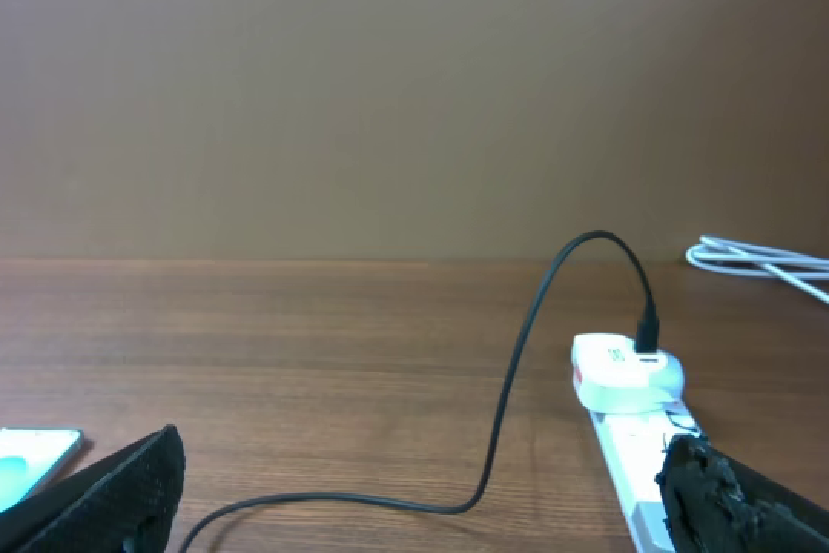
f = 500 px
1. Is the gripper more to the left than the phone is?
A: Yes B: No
B
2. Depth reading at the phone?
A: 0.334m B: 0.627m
A
